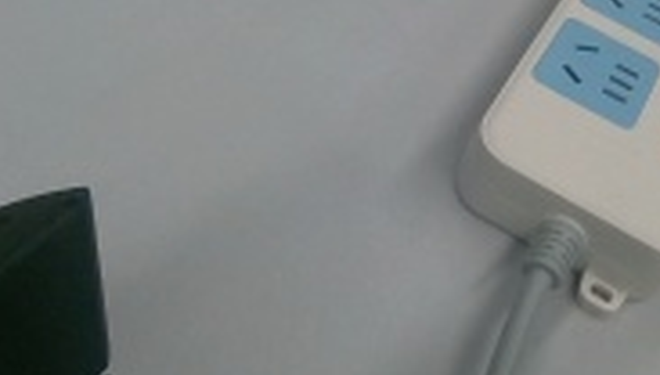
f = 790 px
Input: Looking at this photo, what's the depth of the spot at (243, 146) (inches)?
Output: 9.6 in
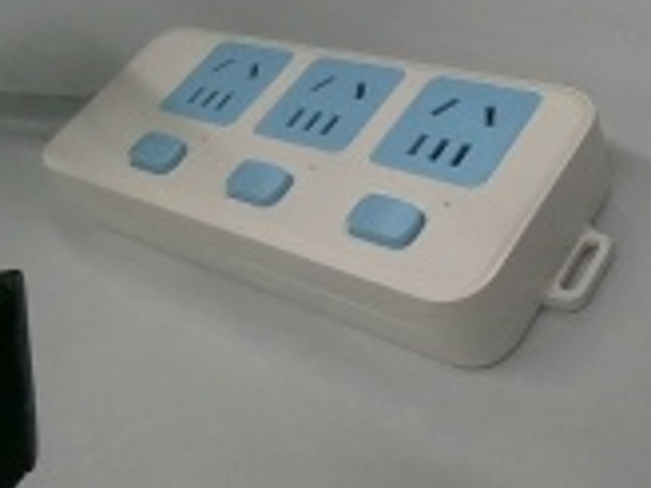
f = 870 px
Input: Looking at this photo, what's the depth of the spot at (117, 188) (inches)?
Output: 9.8 in
